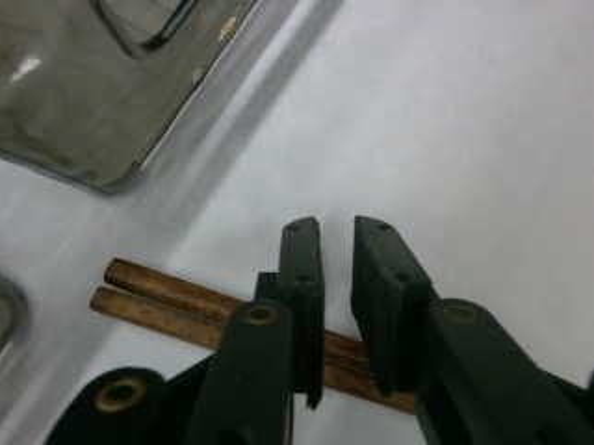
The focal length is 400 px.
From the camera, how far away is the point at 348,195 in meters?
0.124

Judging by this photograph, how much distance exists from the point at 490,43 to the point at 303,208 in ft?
0.270

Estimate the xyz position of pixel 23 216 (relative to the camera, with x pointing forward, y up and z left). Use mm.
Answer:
(122, 2, 83)

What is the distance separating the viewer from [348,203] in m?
0.123

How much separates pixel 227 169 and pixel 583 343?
0.120m

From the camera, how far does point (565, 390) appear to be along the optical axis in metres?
0.060

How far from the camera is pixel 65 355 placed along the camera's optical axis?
11.7 centimetres

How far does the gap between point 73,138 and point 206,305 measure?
5.7 cm

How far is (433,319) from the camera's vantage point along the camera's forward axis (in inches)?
2.74

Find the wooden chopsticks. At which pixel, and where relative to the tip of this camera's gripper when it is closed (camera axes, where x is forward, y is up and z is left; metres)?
[177, 303], offset (0.005, -0.016, 0.046)

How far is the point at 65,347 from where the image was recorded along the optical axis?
0.117 m

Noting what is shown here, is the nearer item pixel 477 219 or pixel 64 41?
pixel 64 41

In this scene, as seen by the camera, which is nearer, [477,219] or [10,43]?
[10,43]

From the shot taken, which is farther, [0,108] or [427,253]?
[427,253]

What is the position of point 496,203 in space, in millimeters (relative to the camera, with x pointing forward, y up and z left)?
(124, 6, -62)

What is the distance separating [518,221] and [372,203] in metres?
0.046

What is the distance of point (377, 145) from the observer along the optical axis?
0.412 feet

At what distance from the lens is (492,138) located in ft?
0.414
